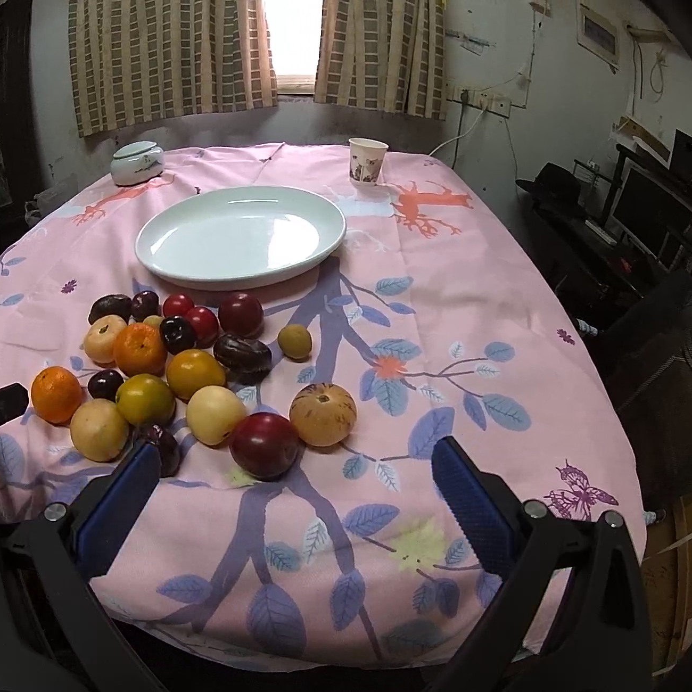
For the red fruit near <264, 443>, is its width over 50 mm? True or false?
False.

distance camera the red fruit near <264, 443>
179 mm.

